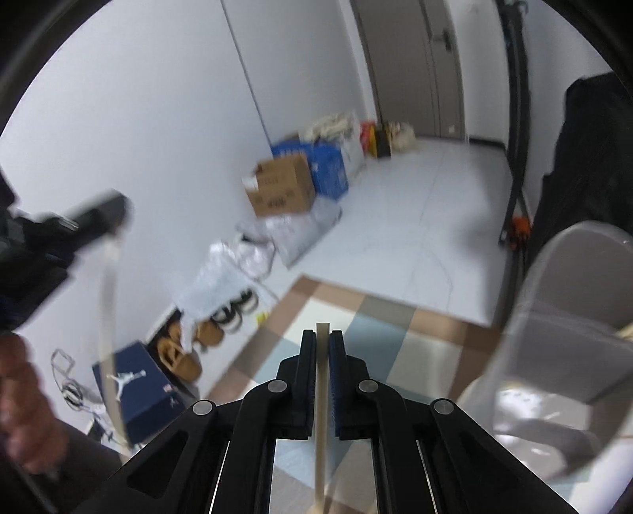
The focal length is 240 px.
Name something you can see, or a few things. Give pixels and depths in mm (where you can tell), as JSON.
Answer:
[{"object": "checked tablecloth", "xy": [356, 328], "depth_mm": 254}, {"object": "grey holder", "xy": [566, 336]}]

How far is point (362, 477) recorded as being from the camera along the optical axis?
0.483 feet

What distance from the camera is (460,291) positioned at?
0.71m

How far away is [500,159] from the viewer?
1.35 metres

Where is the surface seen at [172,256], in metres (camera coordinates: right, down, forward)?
(-0.562, -0.059, 0.776)

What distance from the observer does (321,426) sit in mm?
107

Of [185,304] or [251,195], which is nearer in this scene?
[185,304]

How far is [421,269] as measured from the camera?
81.1cm

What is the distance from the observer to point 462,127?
5.069 feet

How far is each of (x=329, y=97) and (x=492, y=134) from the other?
1371mm

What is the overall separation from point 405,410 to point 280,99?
135.7 centimetres

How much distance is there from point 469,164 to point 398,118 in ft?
2.86

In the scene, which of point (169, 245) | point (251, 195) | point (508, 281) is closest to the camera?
point (508, 281)

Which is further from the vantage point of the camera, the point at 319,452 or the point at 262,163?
the point at 262,163

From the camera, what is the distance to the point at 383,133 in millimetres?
1427

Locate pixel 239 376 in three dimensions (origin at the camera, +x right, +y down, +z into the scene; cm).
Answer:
(-9.2, 11.5, 23.7)

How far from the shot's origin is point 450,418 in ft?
0.18

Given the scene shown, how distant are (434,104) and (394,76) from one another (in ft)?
1.37
